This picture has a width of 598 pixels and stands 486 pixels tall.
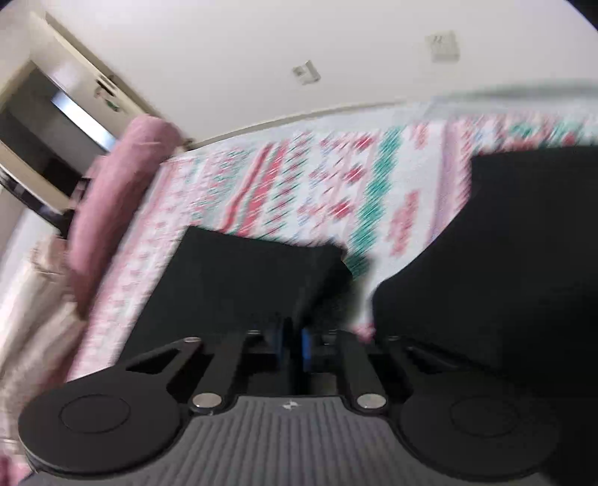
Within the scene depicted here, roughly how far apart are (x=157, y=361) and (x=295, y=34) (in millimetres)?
971

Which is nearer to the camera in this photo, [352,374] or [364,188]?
[352,374]

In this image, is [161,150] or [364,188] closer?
[364,188]

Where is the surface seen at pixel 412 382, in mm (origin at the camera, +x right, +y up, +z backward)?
(31, -32, -61)

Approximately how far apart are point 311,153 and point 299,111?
952 mm

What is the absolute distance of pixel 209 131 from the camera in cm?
145.1

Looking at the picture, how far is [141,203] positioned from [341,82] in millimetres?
739

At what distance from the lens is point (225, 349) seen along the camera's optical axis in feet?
0.274

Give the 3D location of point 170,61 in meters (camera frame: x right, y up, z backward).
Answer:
(-0.602, 0.963, -1.018)

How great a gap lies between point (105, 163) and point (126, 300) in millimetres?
402

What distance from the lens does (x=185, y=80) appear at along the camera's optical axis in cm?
112.2

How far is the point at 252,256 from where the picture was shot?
21.3cm

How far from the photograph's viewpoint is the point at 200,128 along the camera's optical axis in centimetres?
147.5

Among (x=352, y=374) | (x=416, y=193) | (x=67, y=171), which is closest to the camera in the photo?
(x=352, y=374)

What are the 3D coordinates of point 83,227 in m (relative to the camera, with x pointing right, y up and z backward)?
(-0.436, 0.060, -0.456)

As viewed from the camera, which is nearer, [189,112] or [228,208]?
[228,208]

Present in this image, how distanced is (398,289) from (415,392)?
83 millimetres

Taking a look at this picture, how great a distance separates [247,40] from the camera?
778 millimetres

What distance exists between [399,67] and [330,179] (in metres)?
0.737

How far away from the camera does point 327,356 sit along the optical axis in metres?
0.092

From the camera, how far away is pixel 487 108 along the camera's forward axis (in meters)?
0.134

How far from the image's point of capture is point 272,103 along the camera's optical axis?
1.051 meters

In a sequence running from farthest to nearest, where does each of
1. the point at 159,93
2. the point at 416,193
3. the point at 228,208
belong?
1. the point at 159,93
2. the point at 228,208
3. the point at 416,193
